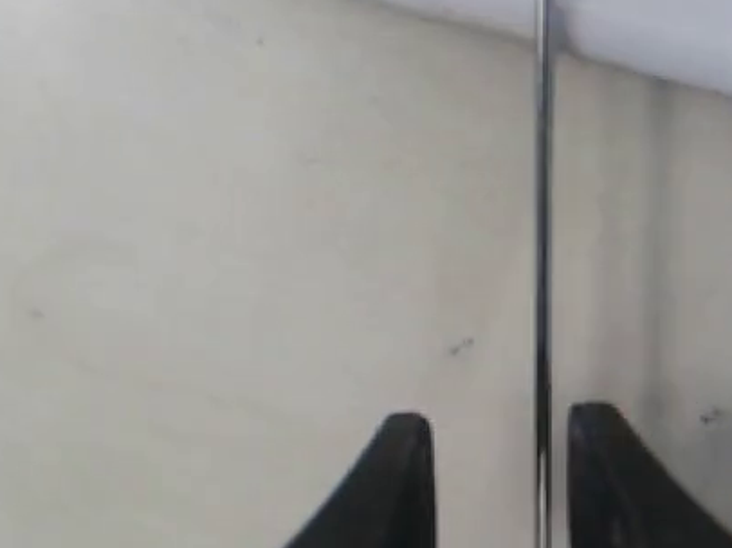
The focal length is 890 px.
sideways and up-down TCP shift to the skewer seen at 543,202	Right 1 centimeter, up 3 centimeters
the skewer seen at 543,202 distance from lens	13 centimeters
